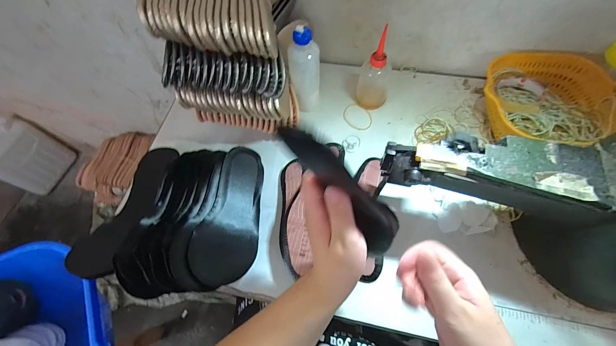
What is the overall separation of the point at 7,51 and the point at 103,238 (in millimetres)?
844

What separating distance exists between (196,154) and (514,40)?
2.074 feet

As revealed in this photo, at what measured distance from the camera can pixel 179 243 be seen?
41.2cm

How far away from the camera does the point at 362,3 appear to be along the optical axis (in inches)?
20.98

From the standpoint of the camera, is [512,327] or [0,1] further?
[0,1]

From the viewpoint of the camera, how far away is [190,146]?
56.9 centimetres

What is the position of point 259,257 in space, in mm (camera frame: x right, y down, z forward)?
(-82, 142, 469)

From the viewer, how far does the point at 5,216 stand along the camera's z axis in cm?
130.9

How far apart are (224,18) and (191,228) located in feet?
1.002

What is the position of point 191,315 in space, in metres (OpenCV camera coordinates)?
(-0.481, 0.592, 1.161)

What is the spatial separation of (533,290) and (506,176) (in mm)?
238

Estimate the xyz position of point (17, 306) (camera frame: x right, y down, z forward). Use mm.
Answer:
(-533, 245, 514)

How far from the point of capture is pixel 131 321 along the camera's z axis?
45.23 inches

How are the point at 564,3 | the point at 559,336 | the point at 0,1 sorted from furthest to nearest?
the point at 0,1 → the point at 564,3 → the point at 559,336

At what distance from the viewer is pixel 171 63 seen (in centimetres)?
40.9

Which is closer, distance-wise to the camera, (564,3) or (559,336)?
(559,336)

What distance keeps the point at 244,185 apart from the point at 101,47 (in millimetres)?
618

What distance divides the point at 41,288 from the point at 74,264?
280mm

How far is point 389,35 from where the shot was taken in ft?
1.889

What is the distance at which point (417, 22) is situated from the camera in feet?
1.781

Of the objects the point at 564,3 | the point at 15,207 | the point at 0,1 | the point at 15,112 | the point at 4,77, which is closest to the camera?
the point at 564,3

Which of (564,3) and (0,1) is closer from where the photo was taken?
(564,3)

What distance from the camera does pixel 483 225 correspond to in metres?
0.464
